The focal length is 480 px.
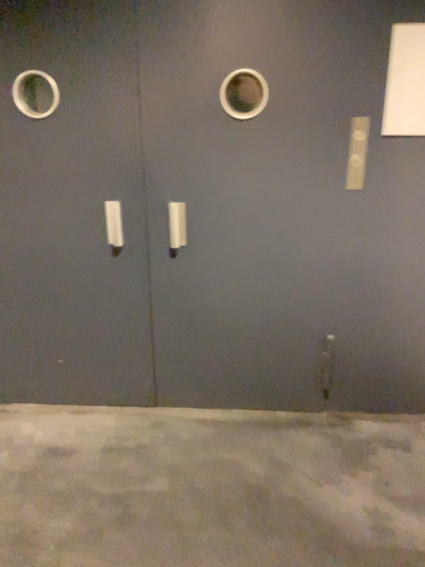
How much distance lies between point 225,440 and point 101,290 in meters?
0.94

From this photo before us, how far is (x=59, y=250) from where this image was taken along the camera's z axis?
2275 millimetres

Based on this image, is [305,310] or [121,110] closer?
[121,110]

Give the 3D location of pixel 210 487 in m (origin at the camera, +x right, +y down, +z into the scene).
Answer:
(-0.01, 0.88, 1.99)

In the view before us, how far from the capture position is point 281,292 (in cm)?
230

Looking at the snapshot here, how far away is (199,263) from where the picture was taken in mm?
2268

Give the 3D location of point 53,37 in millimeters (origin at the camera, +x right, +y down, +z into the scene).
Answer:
(-653, -987, 1958)

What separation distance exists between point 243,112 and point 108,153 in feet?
2.02

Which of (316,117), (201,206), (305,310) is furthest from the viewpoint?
(305,310)

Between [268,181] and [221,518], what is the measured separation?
1.40m

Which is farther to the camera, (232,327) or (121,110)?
(232,327)

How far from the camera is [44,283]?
7.68ft

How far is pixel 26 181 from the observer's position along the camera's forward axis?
217 cm

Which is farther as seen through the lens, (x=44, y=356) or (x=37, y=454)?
(x=44, y=356)

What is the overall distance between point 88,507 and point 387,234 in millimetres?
1730

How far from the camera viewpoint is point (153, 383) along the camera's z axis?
2512 mm

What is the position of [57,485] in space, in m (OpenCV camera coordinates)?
(-0.65, 0.88, 2.01)

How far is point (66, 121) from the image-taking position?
2.07 metres

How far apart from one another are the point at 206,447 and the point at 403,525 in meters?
0.87

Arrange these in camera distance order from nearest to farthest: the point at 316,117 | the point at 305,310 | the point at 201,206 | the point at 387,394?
the point at 316,117 < the point at 201,206 < the point at 305,310 < the point at 387,394

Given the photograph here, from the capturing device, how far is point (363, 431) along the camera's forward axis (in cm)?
234

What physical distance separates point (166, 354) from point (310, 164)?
46.2 inches

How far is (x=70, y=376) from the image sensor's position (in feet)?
8.26
